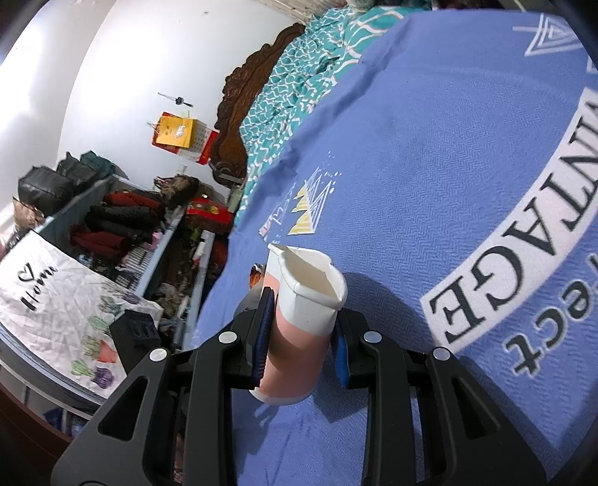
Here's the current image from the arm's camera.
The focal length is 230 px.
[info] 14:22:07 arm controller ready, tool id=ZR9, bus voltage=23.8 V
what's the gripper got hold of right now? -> a pink and white paper cup
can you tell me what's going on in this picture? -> it's a tilted view of a bedroom, with a black gripper around a pink and white paper cup over a blue printed bed sheet. there's teal patterned fabric by a carved wooden headboard at the far end. off to the left are cluttered shelves with clothes and bags, plus a white cloth that says home.
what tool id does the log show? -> ZR9
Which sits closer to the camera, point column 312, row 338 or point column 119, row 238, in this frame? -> point column 312, row 338
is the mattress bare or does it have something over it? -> it's covered with a blue printed sheet.
